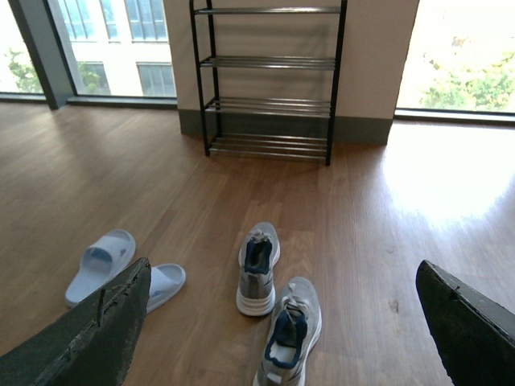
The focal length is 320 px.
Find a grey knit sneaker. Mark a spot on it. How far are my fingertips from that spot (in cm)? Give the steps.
Where the fingertips would meet: pixel (282, 268), depth ~ 10.0 cm
Grey knit sneaker: pixel (260, 251), depth ~ 66.4 cm
Ahead = object depth - fingertip depth = 66.4 - 10.0 = 56.4 cm
Right of the fingertips ~ -0.2 cm
Down from the fingertips ~ 9.0 cm
Straight-line distance = sqrt(ahead**2 + right**2 + down**2) = sqrt(56.4**2 + (-0.2)**2 + 9.0**2) = 57.1 cm
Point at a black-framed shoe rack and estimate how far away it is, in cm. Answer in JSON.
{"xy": [292, 146], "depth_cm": 145.1}
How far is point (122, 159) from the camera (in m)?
1.32
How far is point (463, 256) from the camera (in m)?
0.83
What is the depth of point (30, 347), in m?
0.06
